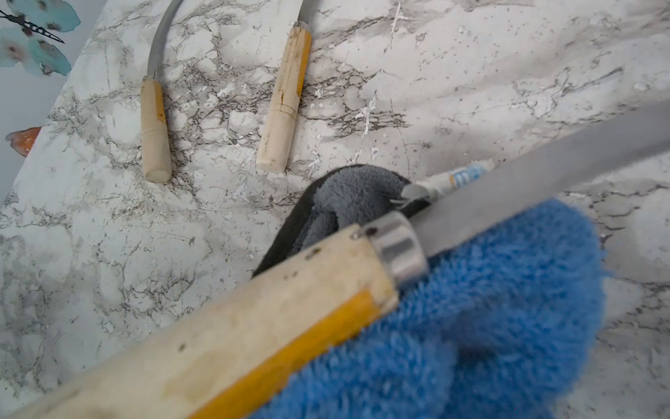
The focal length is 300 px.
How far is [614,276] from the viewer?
148 mm

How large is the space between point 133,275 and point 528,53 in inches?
14.84

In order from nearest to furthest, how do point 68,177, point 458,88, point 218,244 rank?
1. point 458,88
2. point 218,244
3. point 68,177

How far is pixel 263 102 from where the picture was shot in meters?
0.292

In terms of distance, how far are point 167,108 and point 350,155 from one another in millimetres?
244

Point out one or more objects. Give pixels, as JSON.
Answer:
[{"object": "rag", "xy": [462, 326]}]

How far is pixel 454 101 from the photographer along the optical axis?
20.9 cm

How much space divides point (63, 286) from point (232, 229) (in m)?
0.221

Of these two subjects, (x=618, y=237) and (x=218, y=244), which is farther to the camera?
(x=218, y=244)

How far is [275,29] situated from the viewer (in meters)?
0.314

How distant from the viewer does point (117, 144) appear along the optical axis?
1.237ft

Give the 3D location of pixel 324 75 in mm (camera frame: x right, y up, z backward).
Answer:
(-9, 113, -269)

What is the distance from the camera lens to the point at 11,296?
382 mm

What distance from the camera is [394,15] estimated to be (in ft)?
0.829

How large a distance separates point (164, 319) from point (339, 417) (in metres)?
0.269

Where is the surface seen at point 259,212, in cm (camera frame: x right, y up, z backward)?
(-6.2, -0.2, -25.9)

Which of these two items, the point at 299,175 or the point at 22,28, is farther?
the point at 22,28

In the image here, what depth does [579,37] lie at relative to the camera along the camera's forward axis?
183mm
